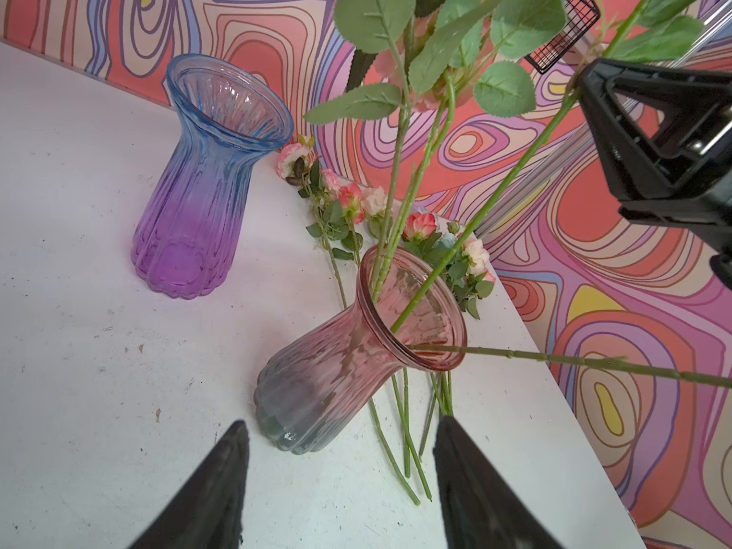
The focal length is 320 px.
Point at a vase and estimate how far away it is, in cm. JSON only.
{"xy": [220, 145], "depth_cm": 23.9}
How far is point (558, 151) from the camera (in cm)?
84.1
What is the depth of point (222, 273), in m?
0.372
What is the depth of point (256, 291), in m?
0.432
